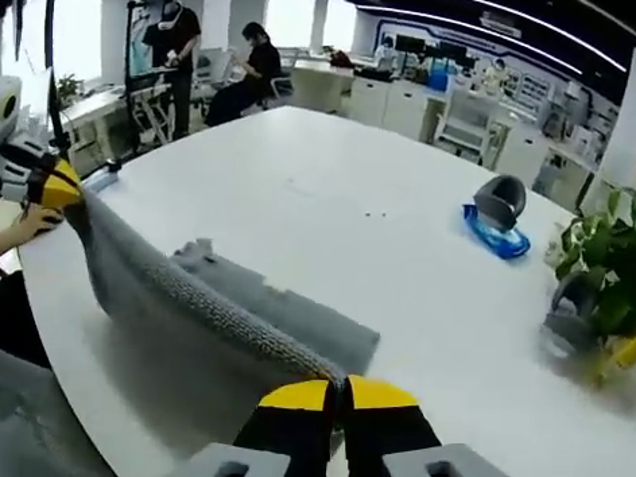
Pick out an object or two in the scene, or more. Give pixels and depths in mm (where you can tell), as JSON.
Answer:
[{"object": "tabletop", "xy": [329, 206], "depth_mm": 573}, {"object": "potted plant", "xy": [625, 260]}, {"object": "towel", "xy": [221, 307], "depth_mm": 140}]

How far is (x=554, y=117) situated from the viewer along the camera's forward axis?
210.9 cm

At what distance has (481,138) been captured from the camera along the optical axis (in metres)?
2.17

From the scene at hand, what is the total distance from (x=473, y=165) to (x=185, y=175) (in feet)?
3.04

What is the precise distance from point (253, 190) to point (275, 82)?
246.4cm

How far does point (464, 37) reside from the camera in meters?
4.50

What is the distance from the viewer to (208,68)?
3376 mm

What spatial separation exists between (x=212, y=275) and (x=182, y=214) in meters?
0.19

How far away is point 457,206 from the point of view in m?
0.64

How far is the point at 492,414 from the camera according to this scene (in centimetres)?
25.5

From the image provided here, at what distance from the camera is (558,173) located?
259.9cm

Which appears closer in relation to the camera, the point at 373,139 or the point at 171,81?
the point at 373,139

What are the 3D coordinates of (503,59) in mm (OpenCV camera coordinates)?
(3942, -3971, 4309)

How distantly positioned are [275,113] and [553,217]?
1112 mm

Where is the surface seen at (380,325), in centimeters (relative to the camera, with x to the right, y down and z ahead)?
(8.3, 11.5, 36.1)

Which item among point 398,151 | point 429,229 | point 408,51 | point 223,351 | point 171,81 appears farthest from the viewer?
point 408,51

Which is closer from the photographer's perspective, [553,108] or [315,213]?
[315,213]

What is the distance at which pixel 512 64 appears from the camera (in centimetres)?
422.3
